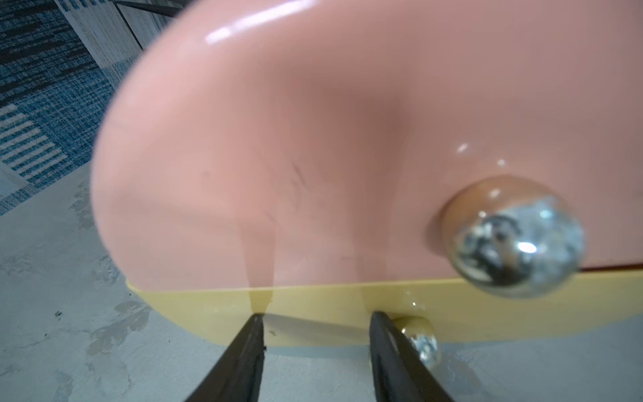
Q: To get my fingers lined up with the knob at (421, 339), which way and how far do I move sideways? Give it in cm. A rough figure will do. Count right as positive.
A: 4
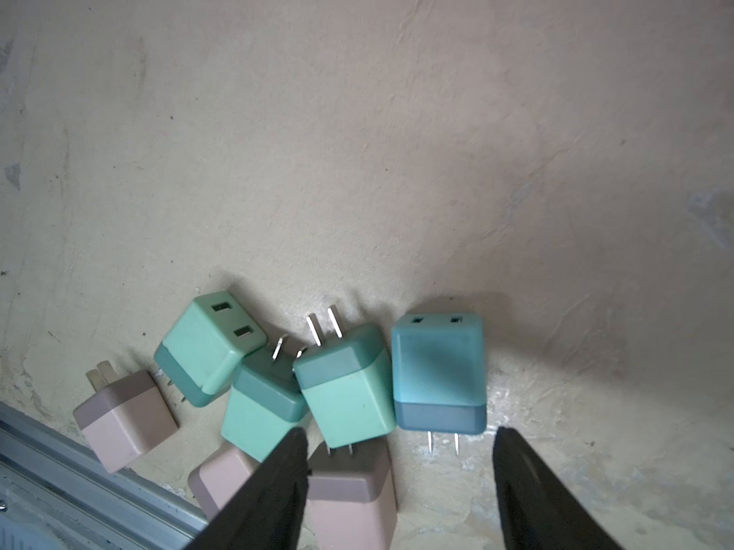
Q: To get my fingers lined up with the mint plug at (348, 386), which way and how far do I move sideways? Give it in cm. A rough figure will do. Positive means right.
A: -3
